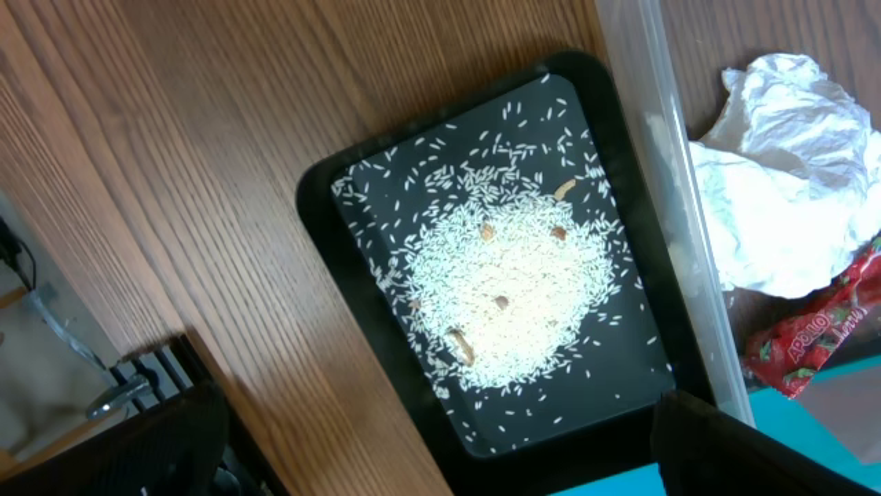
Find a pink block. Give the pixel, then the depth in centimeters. I don't see a pink block.
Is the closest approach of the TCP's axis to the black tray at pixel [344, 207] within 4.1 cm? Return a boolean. False
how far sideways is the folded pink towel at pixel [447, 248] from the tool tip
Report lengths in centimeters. I can't see the folded pink towel here.
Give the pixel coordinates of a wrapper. [812, 338]
